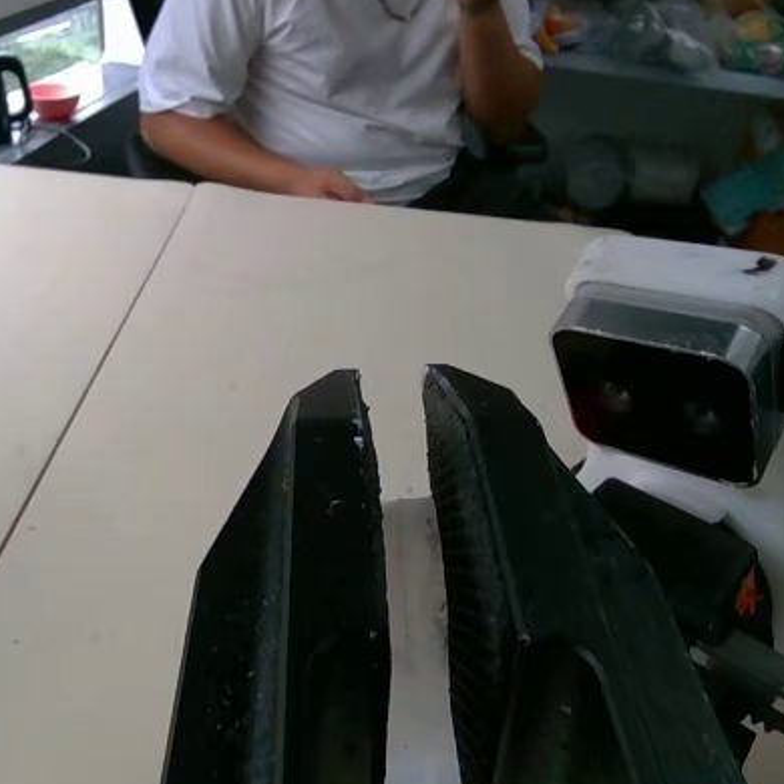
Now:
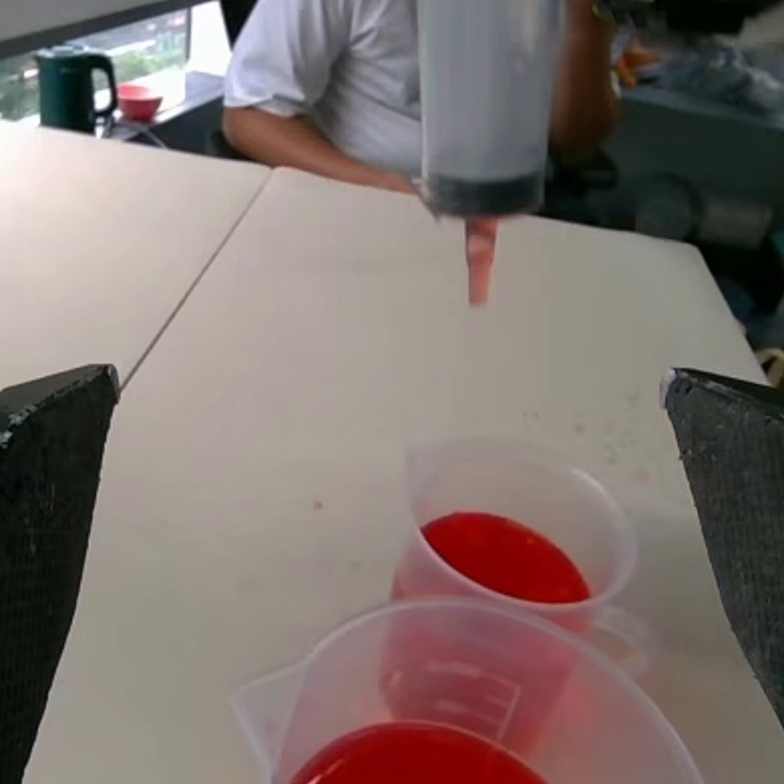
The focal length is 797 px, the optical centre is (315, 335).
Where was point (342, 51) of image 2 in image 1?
[258, 46]
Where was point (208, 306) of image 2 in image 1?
[133, 354]
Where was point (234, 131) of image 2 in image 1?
[153, 137]
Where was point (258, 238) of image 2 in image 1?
[182, 268]
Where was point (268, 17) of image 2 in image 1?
[177, 16]
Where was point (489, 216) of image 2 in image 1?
moved
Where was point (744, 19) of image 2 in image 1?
moved
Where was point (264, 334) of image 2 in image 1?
[194, 381]
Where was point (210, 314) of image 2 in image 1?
[135, 363]
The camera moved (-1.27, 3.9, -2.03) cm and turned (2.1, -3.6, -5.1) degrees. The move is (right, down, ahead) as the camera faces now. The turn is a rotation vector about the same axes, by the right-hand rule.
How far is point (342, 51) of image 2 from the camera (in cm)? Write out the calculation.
In image 1: (258, 46)
Lens distortion: small
Corrected for the turn = (258, 46) rotated by (-2.1, 3.6, 5.1) degrees = (333, 77)
Disparity in y = 77 - 51 = 26 px
Pixels from centre = 77 - 335 = -258 px
Depth = (focal length * move down - pixels from centre * move ahead) / disparity = (797 * 3.9 - (-258) * (-2.03)) / 26 = (3108.3 - 523.74) / 26 = 2584.56 / 26 = 99.4 cm
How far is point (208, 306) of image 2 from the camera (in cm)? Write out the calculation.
In image 1: (133, 354)
Lens distortion: small
Corrected for the turn = (133, 354) rotated by (-2.1, 3.6, 5.1) degrees = (183, 369)
Disparity in y = 369 - 306 = 63 px
Pixels from centre = 369 - 335 = 34 px
Depth = (focal length * move down - pixels from centre * move ahead) / disparity = (797 * 3.9 - 34 * (-2.03)) / 63 = (3108.3 - (-69.02)) / 63 = 3177.32 / 63 = 50.4 cm
